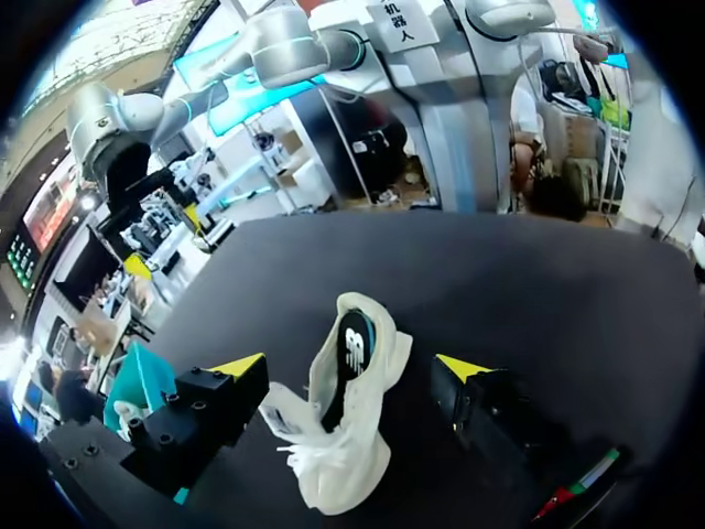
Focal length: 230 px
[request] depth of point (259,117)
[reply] 2715 mm.
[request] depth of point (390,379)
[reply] 279 mm.
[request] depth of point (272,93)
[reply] 1111 mm.
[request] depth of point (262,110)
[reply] 1153 mm.
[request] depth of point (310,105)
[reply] 1538 mm.
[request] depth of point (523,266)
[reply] 317 mm.
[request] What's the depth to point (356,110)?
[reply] 1791 mm.
